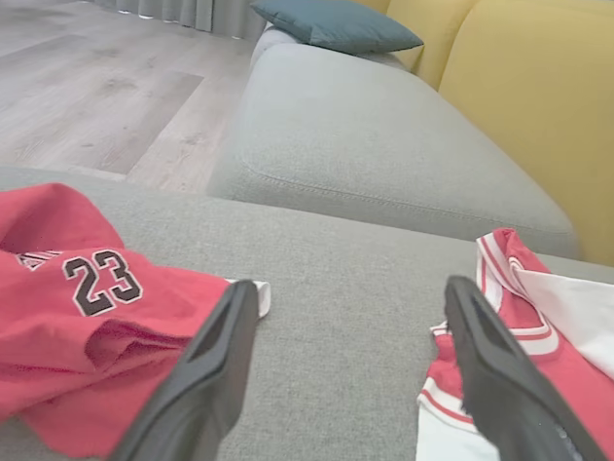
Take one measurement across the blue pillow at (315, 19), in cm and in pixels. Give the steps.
Actual size ≈ 65.3 cm
Edge pixels: (251, 5), (422, 43)
Size in the image = √((422 - 251)² + (43 - 5)²) = 175 px
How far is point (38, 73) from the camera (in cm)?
174.6
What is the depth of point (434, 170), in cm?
72.4
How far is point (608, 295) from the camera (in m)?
0.333
